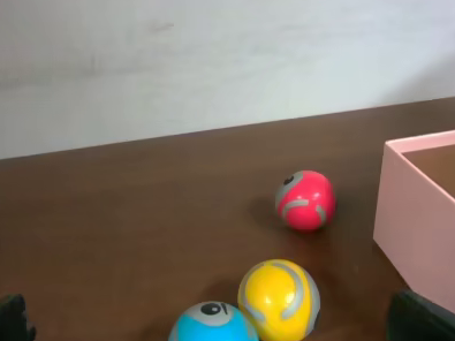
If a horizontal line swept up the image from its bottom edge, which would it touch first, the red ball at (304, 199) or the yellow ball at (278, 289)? the yellow ball
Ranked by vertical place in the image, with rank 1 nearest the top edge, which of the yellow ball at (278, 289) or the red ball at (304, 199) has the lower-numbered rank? the red ball
